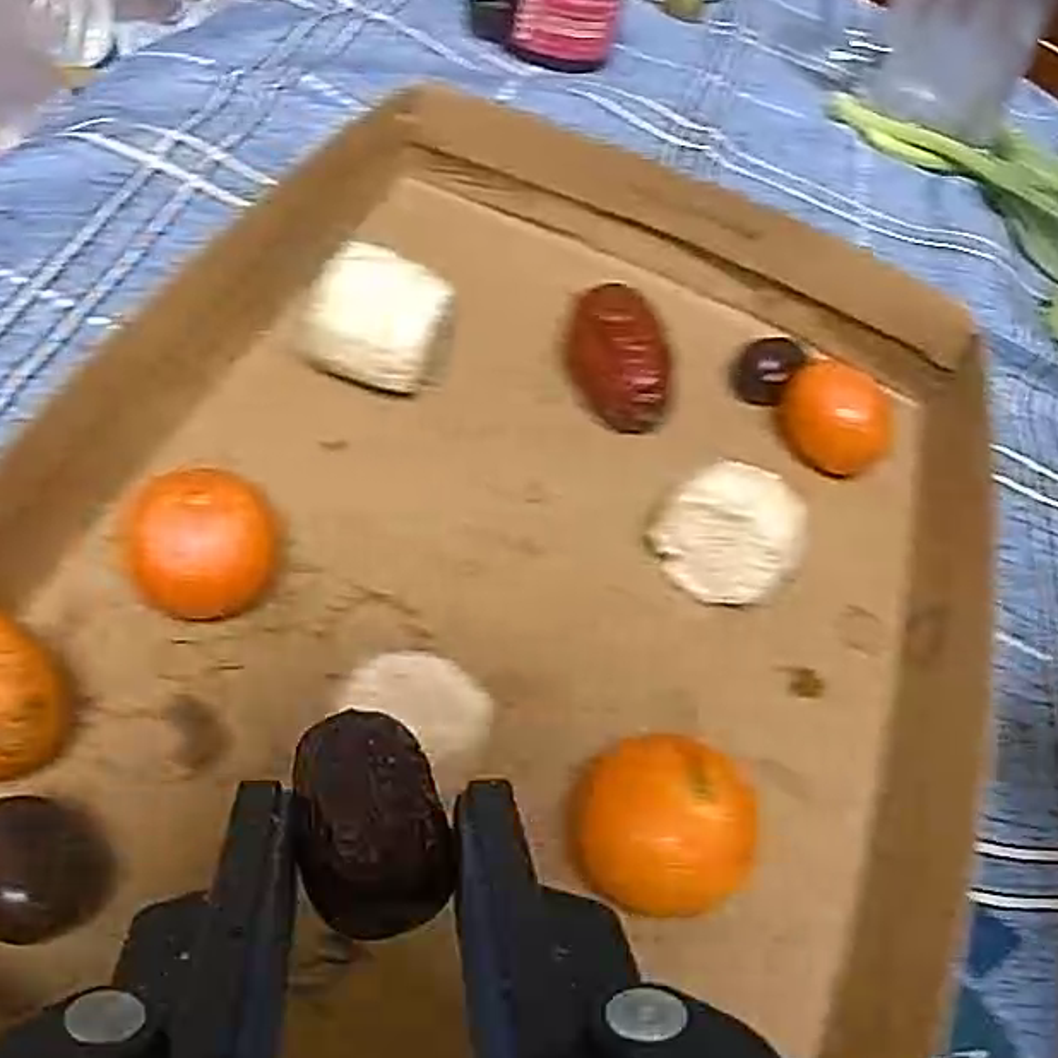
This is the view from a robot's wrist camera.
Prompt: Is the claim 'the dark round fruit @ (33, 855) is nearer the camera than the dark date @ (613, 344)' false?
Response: No

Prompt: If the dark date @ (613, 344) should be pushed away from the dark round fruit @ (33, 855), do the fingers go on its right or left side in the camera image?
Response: Left

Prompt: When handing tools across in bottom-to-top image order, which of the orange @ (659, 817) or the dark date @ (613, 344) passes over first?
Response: The orange

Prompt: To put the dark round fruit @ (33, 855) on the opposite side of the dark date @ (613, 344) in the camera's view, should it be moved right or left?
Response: Right

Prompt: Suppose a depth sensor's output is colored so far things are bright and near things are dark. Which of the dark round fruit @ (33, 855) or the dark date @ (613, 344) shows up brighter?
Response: The dark date

